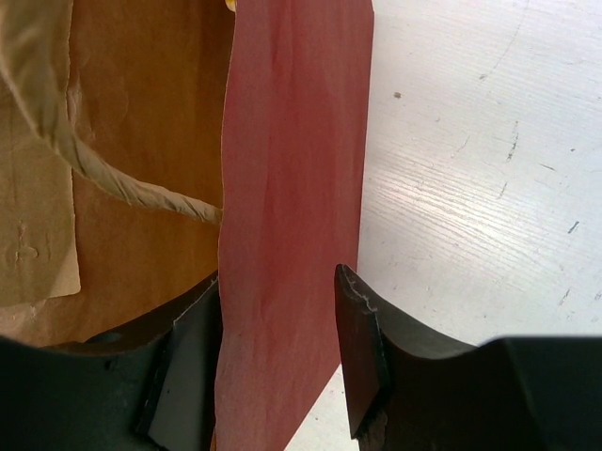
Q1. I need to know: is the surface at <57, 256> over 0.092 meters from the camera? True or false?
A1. True

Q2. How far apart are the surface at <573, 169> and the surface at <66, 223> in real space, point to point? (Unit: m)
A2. 0.370

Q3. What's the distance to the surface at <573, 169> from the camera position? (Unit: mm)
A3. 307

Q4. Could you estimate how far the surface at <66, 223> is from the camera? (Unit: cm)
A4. 17.6

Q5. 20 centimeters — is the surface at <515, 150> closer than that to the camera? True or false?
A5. False

